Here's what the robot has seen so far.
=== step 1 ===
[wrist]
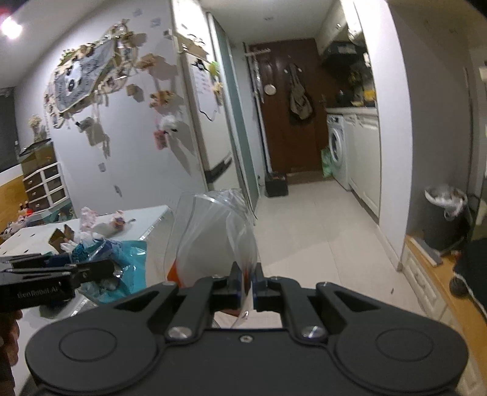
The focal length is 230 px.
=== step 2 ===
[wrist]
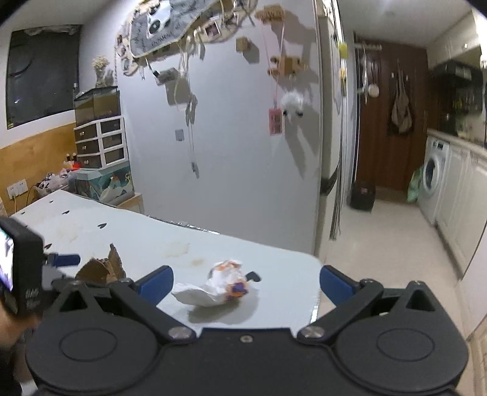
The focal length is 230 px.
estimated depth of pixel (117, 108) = 3.6 feet
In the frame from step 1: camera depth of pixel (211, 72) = 4.1 feet
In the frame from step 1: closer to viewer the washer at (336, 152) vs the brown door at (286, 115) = the washer
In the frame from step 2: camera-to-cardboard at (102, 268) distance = 0.9 feet
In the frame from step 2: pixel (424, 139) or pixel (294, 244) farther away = pixel (424, 139)
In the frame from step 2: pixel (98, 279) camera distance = 0.9 feet
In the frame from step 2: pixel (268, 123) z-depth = 2.6 feet
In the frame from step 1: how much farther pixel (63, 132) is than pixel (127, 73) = 0.6 feet
